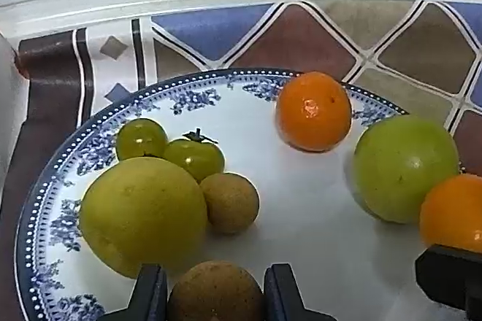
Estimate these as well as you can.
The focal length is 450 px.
If the yellow-green fruit seen at x=144, y=215 were shoved to the left across the picture, would it head toward the edge or the middle? -> the edge
Which side of the brown round fruit seen at x=217, y=314 needs a block so the yellow-green fruit seen at x=144, y=215 can't slide sideways into it, left or right, from the camera's view? -> left
In a horizontally flipped copy of this image, which side of the mandarin seen at x=313, y=111 would the brown round fruit seen at x=217, y=314 be on, left or right? -> right
In a horizontally mirrored copy of this shot, the mandarin seen at x=313, y=111 sits on which side of the small tan fruit seen at x=229, y=203, right or left? -> left
If a second camera were placed far out along the first camera's view direction, facing back at it, which object would it see as more distant, the yellow-green fruit seen at x=144, y=215 or the brown round fruit seen at x=217, y=314? -> the brown round fruit
If the mandarin seen at x=313, y=111 and the brown round fruit seen at x=217, y=314 swapped places, would the mandarin seen at x=313, y=111 look bigger to the camera afterward? -> yes
